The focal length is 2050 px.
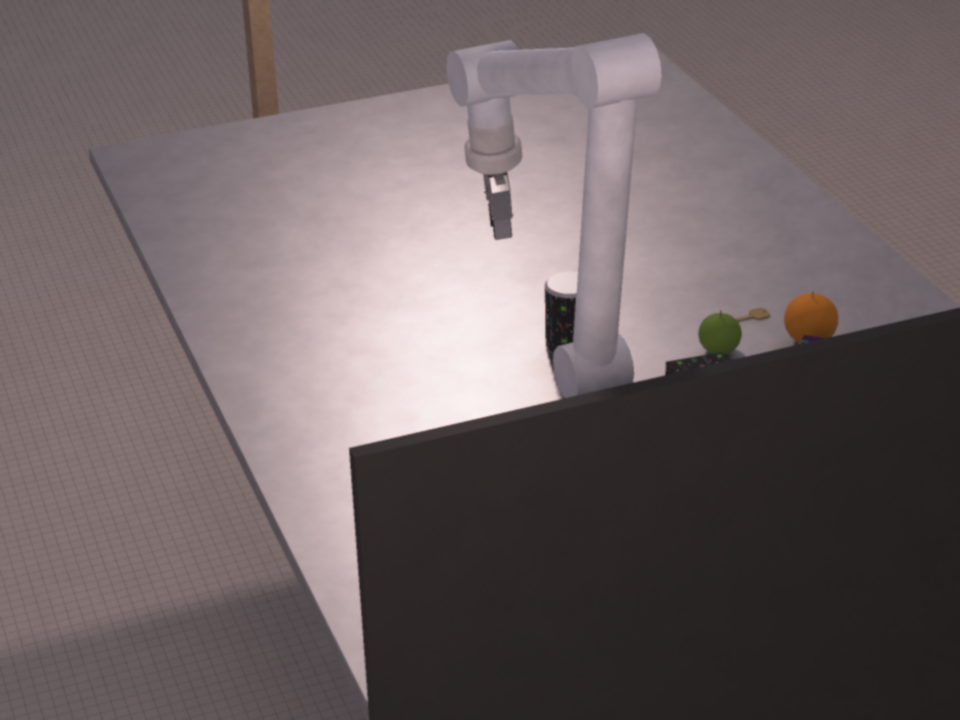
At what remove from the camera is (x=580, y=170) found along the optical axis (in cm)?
357.9

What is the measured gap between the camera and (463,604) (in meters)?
2.29

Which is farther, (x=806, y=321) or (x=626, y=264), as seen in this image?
(x=626, y=264)

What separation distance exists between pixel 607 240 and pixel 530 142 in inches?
45.18

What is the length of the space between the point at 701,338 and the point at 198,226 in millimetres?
921

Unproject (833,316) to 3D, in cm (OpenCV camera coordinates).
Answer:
(52.1, -6.4, 302.2)

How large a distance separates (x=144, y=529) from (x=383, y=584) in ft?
6.61

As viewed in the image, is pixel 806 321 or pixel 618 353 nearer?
pixel 618 353

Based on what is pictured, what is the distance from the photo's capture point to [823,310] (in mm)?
3015

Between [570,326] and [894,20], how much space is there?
3646 mm

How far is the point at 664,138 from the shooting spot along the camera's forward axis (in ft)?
12.07

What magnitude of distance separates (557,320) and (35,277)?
2.40 metres

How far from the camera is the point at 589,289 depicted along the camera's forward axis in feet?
8.57

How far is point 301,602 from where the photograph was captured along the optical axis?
3.95m

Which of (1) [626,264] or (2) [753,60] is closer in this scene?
(1) [626,264]

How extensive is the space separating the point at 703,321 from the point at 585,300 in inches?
17.59

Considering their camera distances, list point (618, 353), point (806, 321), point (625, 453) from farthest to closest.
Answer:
point (806, 321) → point (618, 353) → point (625, 453)

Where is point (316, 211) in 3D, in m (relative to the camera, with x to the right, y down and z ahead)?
(-0.277, -0.252, 3.474)

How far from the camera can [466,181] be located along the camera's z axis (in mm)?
3555

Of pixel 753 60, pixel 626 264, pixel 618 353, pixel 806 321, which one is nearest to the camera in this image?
pixel 618 353

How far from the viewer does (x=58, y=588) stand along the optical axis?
400.7 centimetres

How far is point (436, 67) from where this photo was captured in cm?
612.0

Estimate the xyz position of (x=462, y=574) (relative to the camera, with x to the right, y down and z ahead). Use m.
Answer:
(-0.019, 0.238, 2.272)
